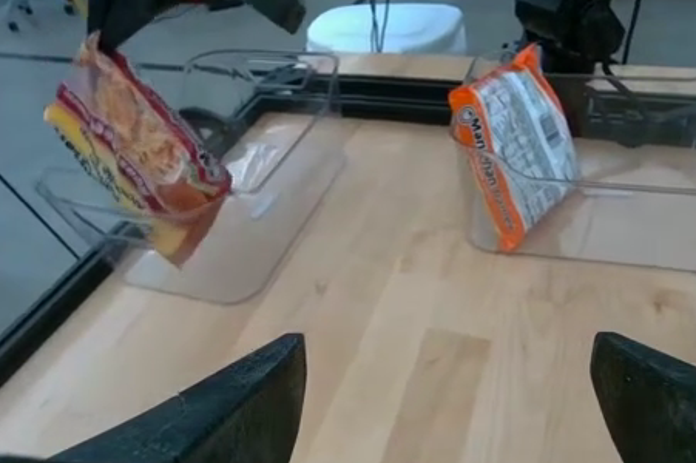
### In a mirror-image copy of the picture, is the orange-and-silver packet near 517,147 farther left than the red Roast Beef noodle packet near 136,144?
yes

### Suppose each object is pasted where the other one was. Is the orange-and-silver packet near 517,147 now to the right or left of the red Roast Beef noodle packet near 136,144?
left

